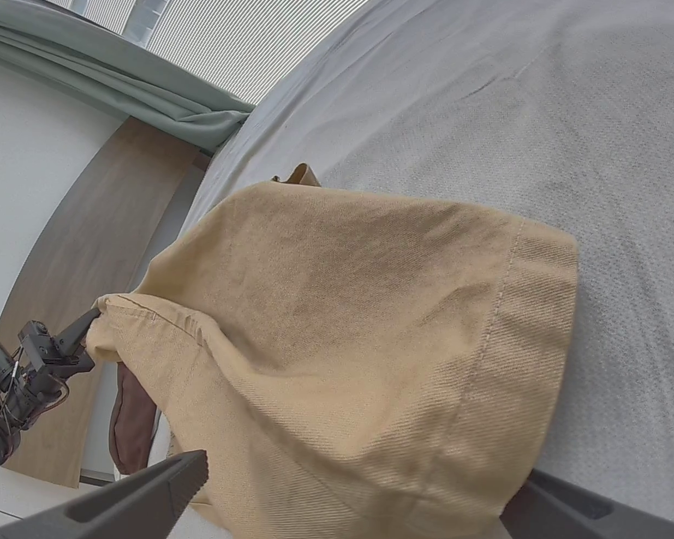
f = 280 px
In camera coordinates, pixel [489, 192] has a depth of 13.0 cm.
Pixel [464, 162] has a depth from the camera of 15.0 cm.
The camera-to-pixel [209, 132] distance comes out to 114.2 cm.
